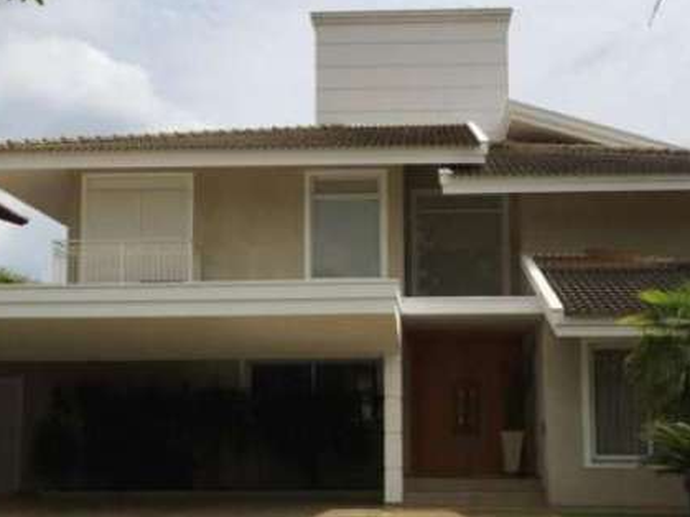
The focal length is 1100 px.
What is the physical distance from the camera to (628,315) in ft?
47.5

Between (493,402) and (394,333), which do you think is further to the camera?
(493,402)

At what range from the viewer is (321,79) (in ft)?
75.2

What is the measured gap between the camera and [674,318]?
496 inches

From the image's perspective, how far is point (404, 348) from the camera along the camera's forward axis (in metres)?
18.7

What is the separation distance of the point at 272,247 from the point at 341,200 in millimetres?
1364

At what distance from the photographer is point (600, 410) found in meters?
15.7

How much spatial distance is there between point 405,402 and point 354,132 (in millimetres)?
4765

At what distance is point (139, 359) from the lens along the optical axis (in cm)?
1787

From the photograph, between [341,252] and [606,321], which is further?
[341,252]

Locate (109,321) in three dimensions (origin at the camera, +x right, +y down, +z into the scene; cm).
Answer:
(-321, 87, 1499)

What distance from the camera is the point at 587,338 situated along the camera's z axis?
15494 millimetres

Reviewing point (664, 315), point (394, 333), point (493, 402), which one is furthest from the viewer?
point (493, 402)

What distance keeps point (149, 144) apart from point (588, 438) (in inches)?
326

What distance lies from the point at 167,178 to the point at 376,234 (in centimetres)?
351

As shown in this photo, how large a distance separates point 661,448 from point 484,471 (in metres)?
6.74

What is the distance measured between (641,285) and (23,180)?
10.0 meters

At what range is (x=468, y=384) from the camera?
18724 mm

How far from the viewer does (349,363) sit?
1889 centimetres

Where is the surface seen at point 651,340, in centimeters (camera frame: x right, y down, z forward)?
(352, 94, 1257)

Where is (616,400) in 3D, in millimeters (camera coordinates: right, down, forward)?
(3899, 2043, 15677)

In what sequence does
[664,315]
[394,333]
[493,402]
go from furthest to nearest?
[493,402]
[394,333]
[664,315]
